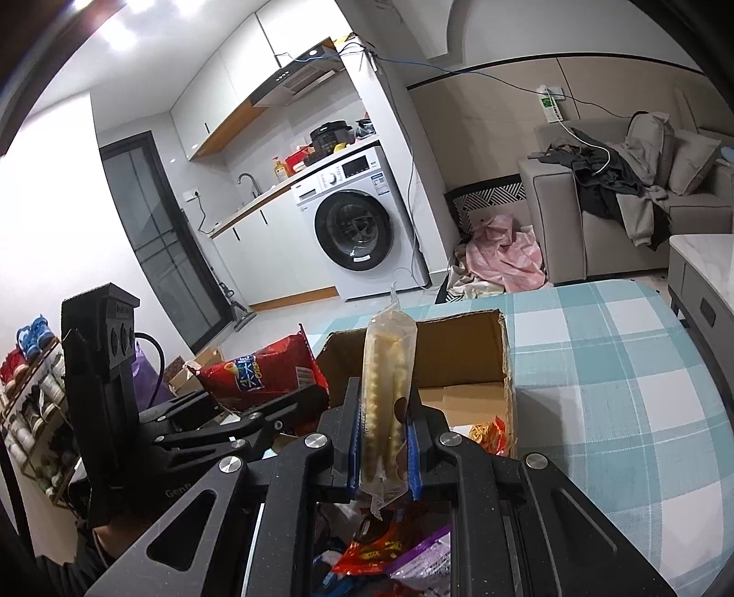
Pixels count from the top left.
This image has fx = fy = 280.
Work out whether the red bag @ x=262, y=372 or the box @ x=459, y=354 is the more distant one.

the box

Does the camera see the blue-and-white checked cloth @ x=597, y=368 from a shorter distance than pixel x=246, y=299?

yes

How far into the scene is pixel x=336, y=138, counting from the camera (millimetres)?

1929 millimetres

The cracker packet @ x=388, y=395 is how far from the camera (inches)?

4 inches

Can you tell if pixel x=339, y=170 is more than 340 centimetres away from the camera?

no

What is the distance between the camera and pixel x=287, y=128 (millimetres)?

2328 millimetres

